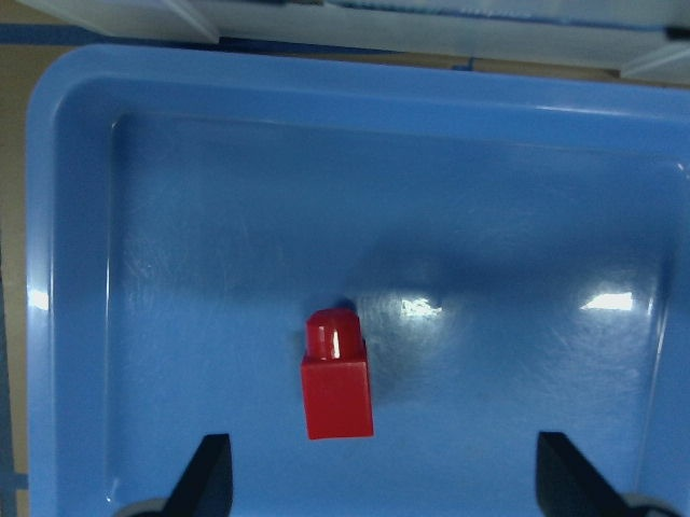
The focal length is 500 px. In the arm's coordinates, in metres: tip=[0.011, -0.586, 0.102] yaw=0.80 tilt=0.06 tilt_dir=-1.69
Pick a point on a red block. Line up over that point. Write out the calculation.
Red block: at (334, 365)
Spot straight below the gripper: (381, 345)
Offset right in the image ~ -0.021 m
Offset up in the image ~ 0.002 m
Image right, in the arm's axes = (cos(yaw), sin(yaw)) = (cos(0.80), sin(0.80)) = (0.697, 0.717)
Image up, in the arm's axes = (-sin(yaw), cos(yaw)) = (-0.717, 0.697)
Move = offset right * image right + offset up * image up = -0.021 * (0.697, 0.717) + 0.002 * (-0.717, 0.697) = (-0.016, -0.014) m
New position = tip + move = (0.011, -0.586) + (-0.016, -0.014) = (-0.005, -0.600) m
Length of the move = sqrt((-0.016)**2 + (-0.014)**2) = 0.021 m
Lined up before moving (within 0.02 m)? 0.021 >= 0.02, so no
